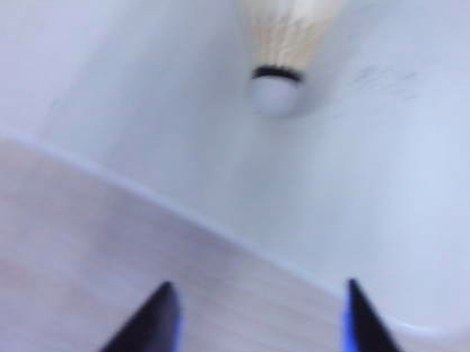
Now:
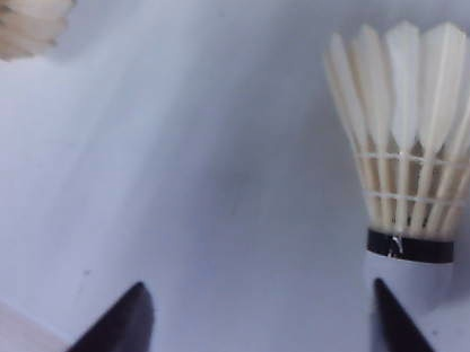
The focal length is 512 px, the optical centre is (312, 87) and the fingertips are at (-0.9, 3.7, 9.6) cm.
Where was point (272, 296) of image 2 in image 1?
[192, 112]
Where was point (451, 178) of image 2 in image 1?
[305, 36]
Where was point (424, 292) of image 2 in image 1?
[290, 98]
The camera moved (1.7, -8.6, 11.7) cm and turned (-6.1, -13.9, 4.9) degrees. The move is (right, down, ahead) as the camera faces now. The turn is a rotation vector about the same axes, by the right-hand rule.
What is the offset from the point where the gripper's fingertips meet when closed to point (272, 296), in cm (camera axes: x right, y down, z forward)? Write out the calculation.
Same point in image 1: (192, 112)
Lens distortion: small
Without the rotation = (192, 112) rotated by (6.1, 13.9, -4.9) degrees = (318, 62)
Parallax in y = 62 − 296 = -234 px
Pixels from centre = 62 − 87 = -25 px
Depth = (focal length × move down − pixels from centre × move ahead) ÷ parallax = (512 × (-8.6) − (-25) × 11.7) ÷ (-234) = (-4403.2 − (-292.5)) ÷ (-234) = -4110.7 ÷ (-234) = 17.6 cm
Right of the camera = (x − centre x) × depth ÷ focal length = (272 − 312) × 17.6 ÷ 512 = -1.4 cm
Down from the camera = (y − centre y) × depth ÷ focal length = (296 − 87) × 17.6 ÷ 512 = 7.2 cm
From the fingertips = (right, down, depth) − fingertips = (-1.4, 7.2, 17.6) − (-0.9, 3.7, 9.6) = (-0.5, 3.5, 8.0) cm
If I closed now, would that point be between the fingertips? no
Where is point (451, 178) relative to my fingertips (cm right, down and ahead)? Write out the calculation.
Same point in image 1: (305, 36)
Lens distortion: small
Without the rotation = (305, 36) rotated by (6.1, 13.9, -4.9) degrees = (425, -27)
Parallax in y = -27 − 178 = -205 px
Pixels from centre = -27 − 87 = -114 px
Depth = (focal length × move down − pixels from centre × move ahead) ÷ parallax = (512 × (-8.6) − (-114) × 11.7) ÷ (-205) = (-4403.2 − (-1333.8)) ÷ (-205) = -3069.4 ÷ (-205) = 15.0 cm
Right of the camera = (x − centre x) × depth ÷ focal length = (451 − 312) × 15.0 ÷ 512 = 4.1 cm
Down from the camera = (y − centre y) × depth ÷ focal length = (178 − 87) × 15.0 ÷ 512 = 2.7 cm
From the fingertips = (right, down, depth) − fingertips = (4.1, 2.7, 15.0) − (-0.9, 3.7, 9.6) = (5.0, -1.0, 5.4) cm
If I closed now, would that point be between the fingertips? no
